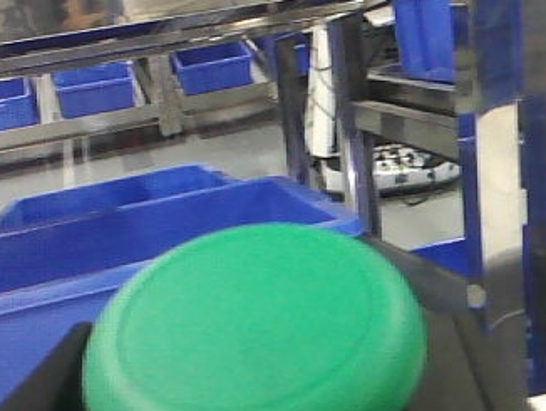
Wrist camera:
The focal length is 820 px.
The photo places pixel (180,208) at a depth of 0.965 m.
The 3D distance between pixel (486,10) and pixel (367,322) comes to 0.591 m.
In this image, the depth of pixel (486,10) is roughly 0.630 m.
